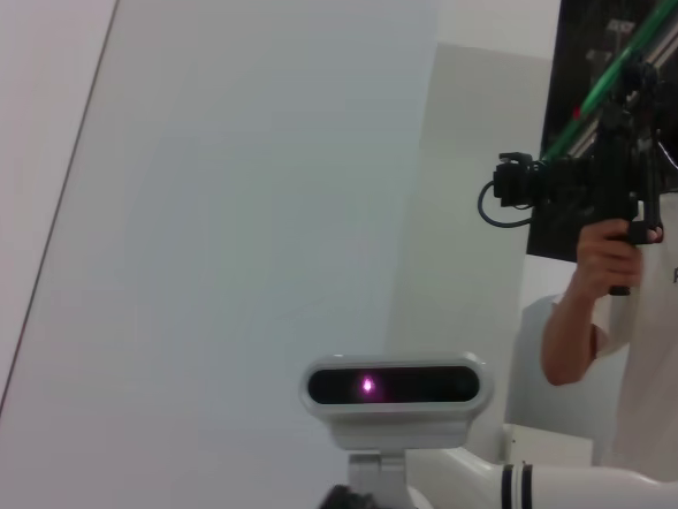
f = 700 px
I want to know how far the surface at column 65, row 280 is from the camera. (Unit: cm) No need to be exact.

Around 78 centimetres.

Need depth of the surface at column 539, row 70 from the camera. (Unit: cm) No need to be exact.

I'd say 193 centimetres.

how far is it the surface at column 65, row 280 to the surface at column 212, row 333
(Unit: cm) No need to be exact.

Estimated: 17 centimetres.

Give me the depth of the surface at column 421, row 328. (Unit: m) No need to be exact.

The depth is 1.80 metres.

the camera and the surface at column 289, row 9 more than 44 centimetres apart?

Yes

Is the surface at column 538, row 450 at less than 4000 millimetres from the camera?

Yes

